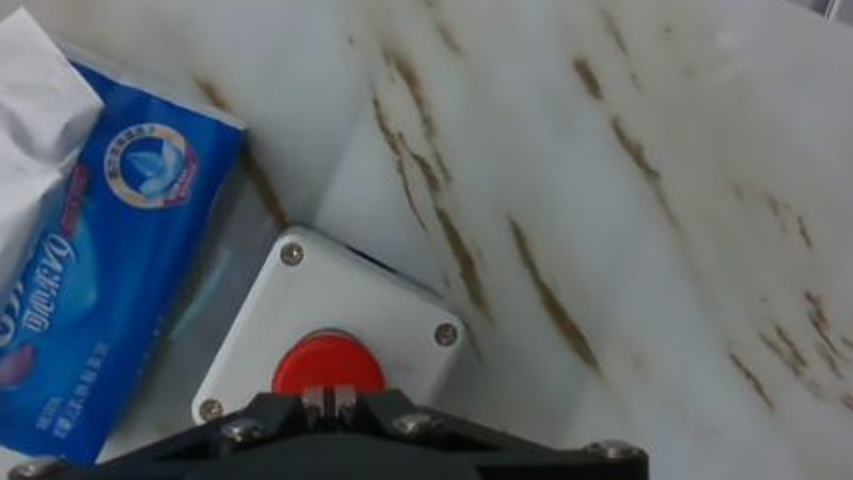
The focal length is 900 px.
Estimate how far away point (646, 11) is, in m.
0.371
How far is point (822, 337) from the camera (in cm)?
37.4
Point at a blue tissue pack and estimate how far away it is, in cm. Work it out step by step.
Location: (120, 229)
Opposite edges: (18, 450), (160, 97)
Size in the image = √((160 - 18)² + (450 - 97)²) = 380 px
True size ≈ 13.6 cm
Distance = focal length · true size / size in the image = 900 · 13.6 / 380 = 32.2 cm
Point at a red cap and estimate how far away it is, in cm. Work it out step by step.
Location: (328, 361)
Opposite edges: (280, 363), (376, 363)
Size in the image = 376 - 280 = 96 px
True size ≈ 2.9 cm
Distance = focal length · true size / size in the image = 900 · 2.9 / 96 = 27.2 cm
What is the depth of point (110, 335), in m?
0.319
